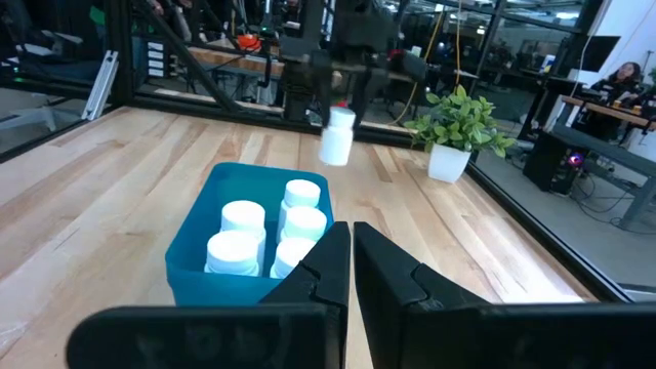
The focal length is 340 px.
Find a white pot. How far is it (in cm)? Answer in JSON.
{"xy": [449, 159], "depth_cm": 58.5}
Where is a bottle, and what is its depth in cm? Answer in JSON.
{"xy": [338, 132], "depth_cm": 42.3}
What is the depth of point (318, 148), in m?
0.657
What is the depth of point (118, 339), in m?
0.035
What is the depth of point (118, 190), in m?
0.401
